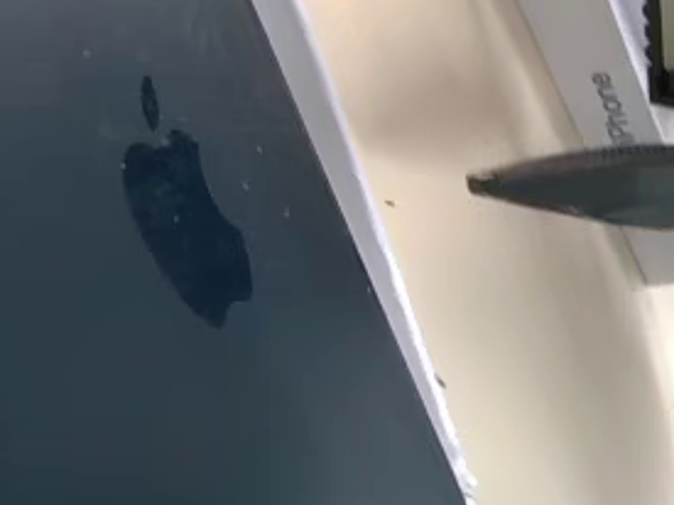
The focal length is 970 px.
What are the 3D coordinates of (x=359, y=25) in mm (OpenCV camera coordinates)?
(6, -58, 248)

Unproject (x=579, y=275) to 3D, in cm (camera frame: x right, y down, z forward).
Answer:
(8.9, 0.9, 34.7)

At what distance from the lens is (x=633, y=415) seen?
14.60 inches

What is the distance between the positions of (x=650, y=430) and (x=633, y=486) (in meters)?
0.036

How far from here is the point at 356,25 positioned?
0.809 ft

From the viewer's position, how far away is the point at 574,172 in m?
0.190

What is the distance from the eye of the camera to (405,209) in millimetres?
252

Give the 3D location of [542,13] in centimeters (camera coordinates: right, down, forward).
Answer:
(7.4, -8.6, 33.7)

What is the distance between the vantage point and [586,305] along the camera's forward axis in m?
0.349

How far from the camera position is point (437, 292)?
10.09 inches

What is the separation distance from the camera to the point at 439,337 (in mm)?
253

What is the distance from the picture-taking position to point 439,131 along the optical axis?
277 millimetres

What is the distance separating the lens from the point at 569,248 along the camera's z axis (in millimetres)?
345
